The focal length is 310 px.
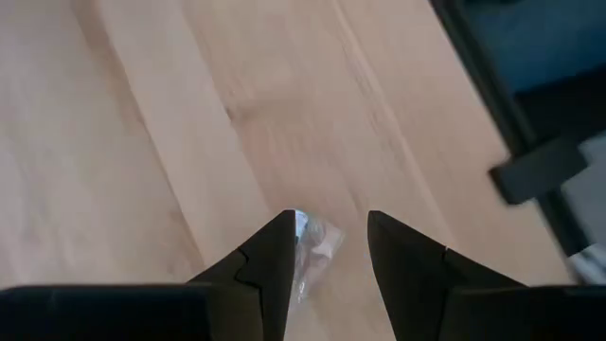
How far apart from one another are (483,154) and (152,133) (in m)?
0.209

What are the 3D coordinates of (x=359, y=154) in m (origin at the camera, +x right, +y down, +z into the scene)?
(0.034, -0.011, 0.193)

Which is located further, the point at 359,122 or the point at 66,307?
the point at 359,122

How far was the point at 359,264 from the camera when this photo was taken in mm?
184

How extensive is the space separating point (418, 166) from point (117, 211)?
0.184 metres

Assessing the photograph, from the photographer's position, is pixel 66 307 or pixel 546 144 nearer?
pixel 66 307

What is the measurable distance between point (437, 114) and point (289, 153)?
0.101 m

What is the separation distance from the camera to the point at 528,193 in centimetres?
19.3

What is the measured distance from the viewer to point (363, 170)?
192mm

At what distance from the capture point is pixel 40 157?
175 millimetres

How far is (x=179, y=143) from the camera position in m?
0.183

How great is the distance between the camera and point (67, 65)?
0.183 meters

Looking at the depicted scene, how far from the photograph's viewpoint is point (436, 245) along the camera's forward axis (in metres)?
0.075

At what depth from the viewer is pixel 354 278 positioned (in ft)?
0.601

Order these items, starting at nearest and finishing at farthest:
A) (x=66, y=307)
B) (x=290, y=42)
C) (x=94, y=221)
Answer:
(x=66, y=307), (x=94, y=221), (x=290, y=42)

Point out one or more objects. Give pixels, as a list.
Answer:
- small clear-wrapped toiletry (311, 248)

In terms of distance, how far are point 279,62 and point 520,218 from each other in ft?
0.606

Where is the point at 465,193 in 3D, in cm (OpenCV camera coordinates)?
(10.3, 1.3, 19.6)
